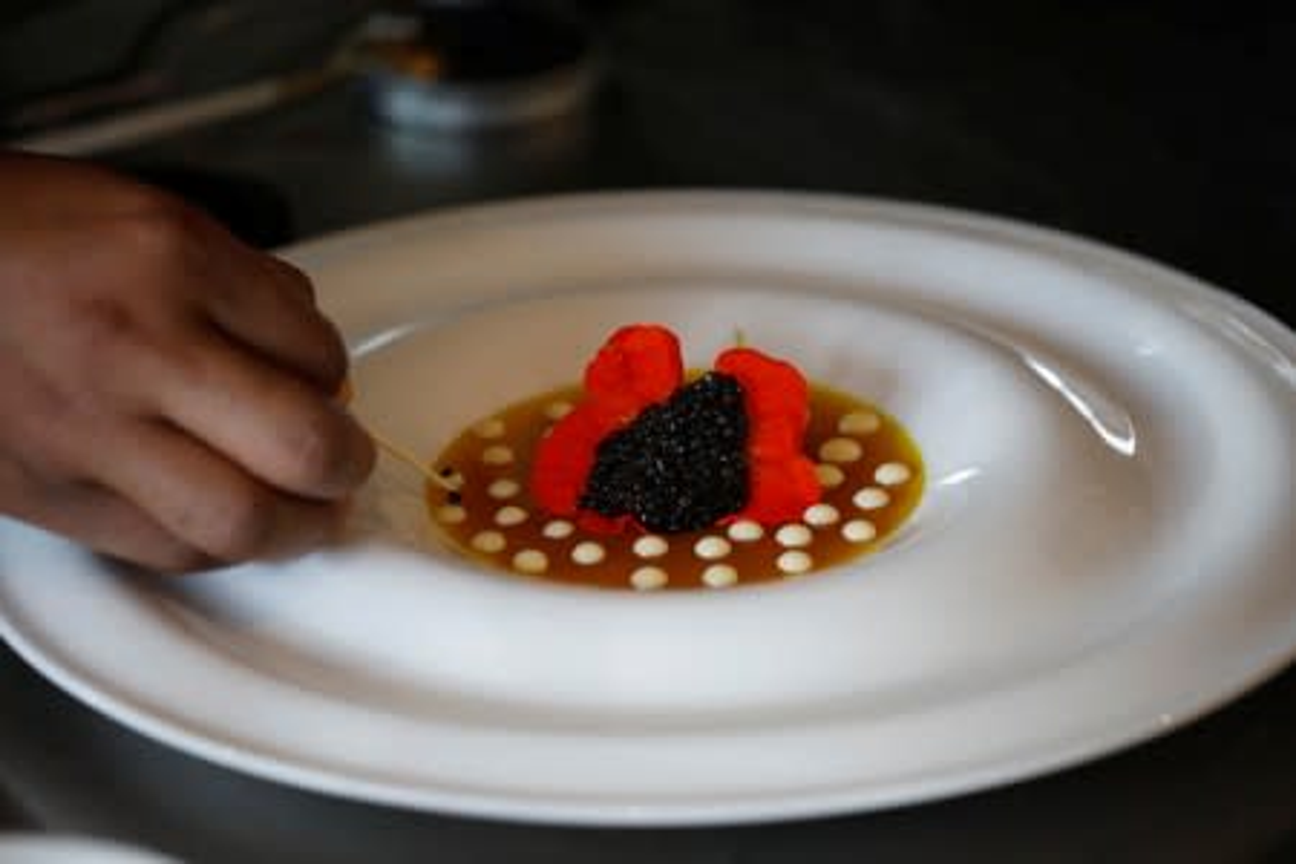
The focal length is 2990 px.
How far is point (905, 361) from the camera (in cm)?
65.6
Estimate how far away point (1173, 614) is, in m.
0.556
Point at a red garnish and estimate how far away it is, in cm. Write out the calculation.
Position in the image: (655, 381)
Opposite edges: (557, 424), (804, 427)
Size in the image = sqrt((804 - 557)**2 + (427 - 424)**2) = 247 px
Actual size ~ 5.2 cm
Depth = focal length * actual size / size in the image = 2990 * 5.2 / 247 = 62.9 cm
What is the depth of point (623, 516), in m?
0.618
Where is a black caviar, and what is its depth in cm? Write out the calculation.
Position in the image: (675, 459)
Opposite edges: (600, 514), (744, 410)
Size in the image = sqrt((744 - 600)**2 + (514 - 410)**2) = 178 px
Actual size ~ 3.7 cm
Depth = focal length * actual size / size in the image = 2990 * 3.7 / 178 = 62.2 cm
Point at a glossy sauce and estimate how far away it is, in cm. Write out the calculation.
Position in the image: (681, 560)
Opposite edges: (433, 514), (917, 496)
Size in the image = sqrt((917 - 433)**2 + (514 - 496)**2) = 484 px
Actual size ~ 10.2 cm
Depth = focal length * actual size / size in the image = 2990 * 10.2 / 484 = 63.0 cm
